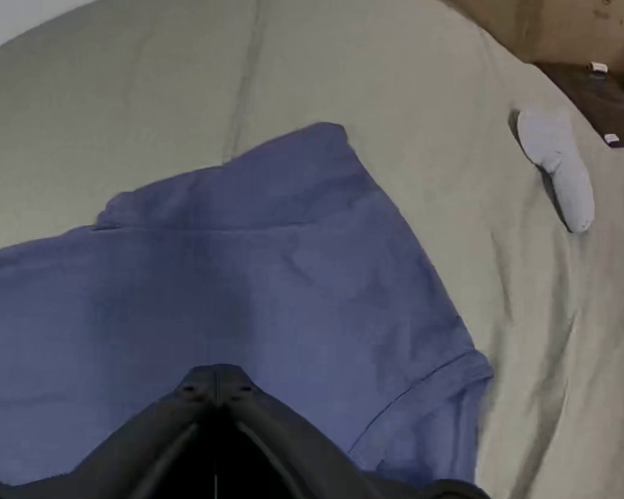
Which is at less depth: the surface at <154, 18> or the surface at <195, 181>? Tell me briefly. The surface at <195, 181> is in front.
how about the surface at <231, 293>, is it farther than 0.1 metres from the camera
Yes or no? yes
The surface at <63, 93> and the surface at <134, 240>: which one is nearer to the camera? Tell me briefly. the surface at <134, 240>
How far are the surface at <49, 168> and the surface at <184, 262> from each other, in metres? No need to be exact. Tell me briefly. Close to 0.22 metres.
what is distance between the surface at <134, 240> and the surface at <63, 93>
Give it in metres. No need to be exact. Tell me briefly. I'd say 0.33 metres.
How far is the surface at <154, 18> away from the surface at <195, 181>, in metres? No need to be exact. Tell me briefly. Roughly 0.42 metres.
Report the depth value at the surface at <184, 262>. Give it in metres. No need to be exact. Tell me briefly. Roughly 0.24 metres from the viewpoint.
